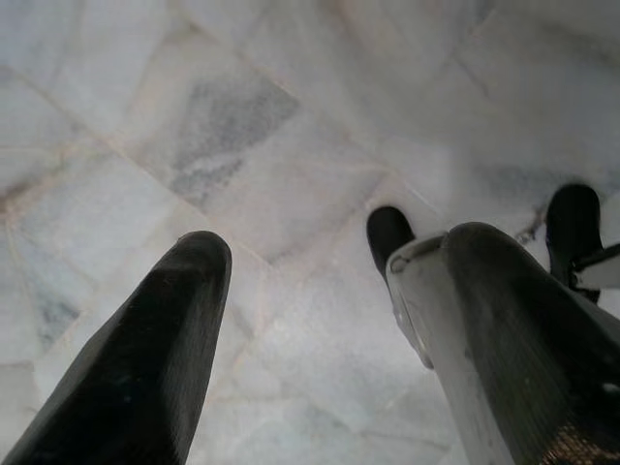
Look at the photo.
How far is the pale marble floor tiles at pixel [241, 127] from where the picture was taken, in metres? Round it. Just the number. 0.65
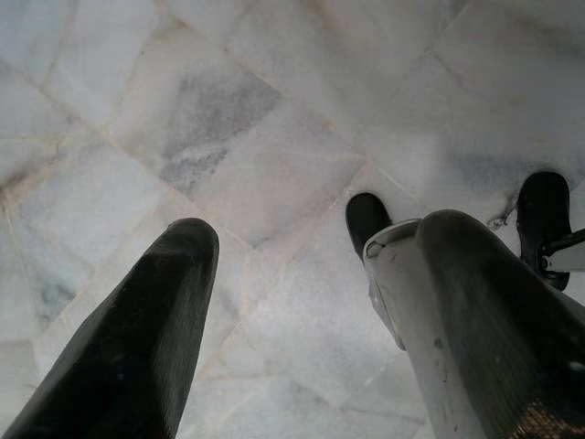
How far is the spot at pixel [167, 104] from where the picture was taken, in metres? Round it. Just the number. 0.66
